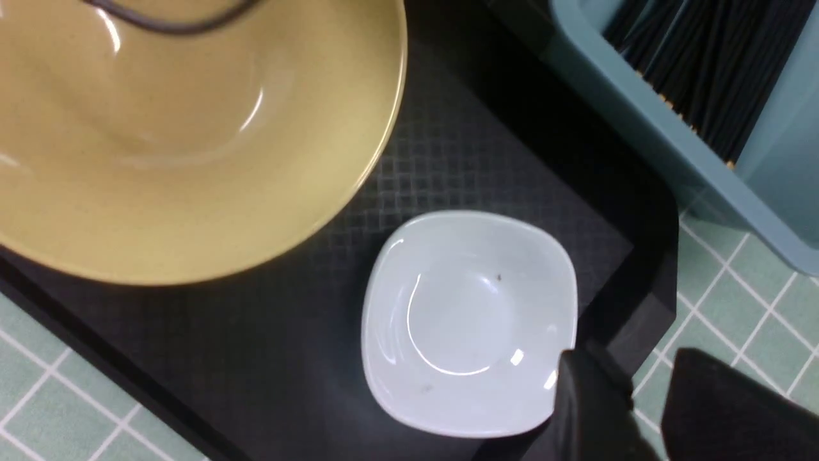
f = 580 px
will need to grip the white plate at (467, 320), how wide is it
I need it in millimetres. Digits only.
Answer: 125
The black tray at (192, 358) is how far from the camera, in millimetres? Digits only.
Answer: 332
